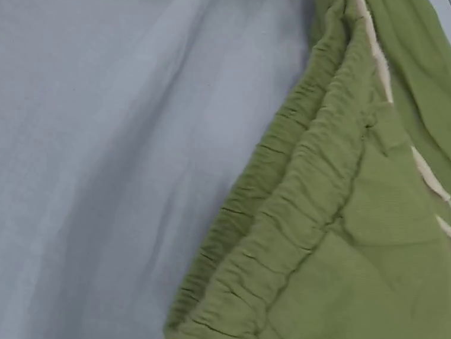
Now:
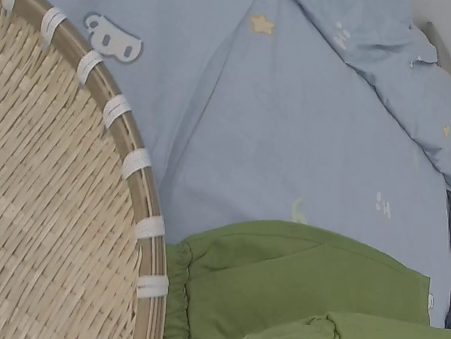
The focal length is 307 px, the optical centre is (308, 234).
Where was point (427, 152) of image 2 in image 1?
out of view
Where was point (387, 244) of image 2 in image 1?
out of view
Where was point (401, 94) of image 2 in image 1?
out of view
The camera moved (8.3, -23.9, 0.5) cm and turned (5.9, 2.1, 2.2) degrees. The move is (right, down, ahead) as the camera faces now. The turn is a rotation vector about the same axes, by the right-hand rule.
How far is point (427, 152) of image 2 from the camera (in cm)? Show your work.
Match in image 1: out of view, so can't triangulate
Depth by eye ≈ 69.2 cm
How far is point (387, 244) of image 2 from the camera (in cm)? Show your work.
Match in image 1: out of view, so can't triangulate
Depth by eye ≈ 45.5 cm
